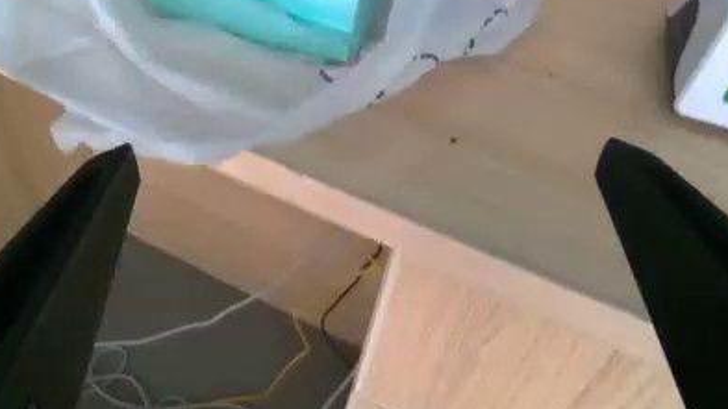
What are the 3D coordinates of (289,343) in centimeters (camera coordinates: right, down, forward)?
(-15.6, 29.0, 125.8)

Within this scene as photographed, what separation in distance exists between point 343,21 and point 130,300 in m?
1.156

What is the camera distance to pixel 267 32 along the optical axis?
0.888ft

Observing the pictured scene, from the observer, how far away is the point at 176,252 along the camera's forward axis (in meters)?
1.336

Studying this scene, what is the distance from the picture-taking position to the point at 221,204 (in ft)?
3.766

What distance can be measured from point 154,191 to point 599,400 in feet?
3.595

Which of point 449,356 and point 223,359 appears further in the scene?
point 223,359

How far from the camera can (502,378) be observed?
0.904 feet

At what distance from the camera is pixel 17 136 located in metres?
1.052

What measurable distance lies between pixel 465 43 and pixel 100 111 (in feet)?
0.551

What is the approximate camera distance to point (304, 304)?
125.4cm

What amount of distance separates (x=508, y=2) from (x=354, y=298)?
90.5 cm

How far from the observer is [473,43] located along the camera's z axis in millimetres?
290

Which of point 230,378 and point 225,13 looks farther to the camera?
point 230,378

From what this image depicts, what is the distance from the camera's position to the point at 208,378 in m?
1.196

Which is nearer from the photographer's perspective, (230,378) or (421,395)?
(421,395)

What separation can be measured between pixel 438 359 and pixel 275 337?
1023mm

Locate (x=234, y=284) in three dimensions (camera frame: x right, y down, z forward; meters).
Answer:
(-0.287, 0.176, 1.319)

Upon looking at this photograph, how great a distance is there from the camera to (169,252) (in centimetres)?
135.2

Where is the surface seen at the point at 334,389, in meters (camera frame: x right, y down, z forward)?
(-0.061, 0.369, 1.212)

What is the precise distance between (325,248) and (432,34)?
0.838 m
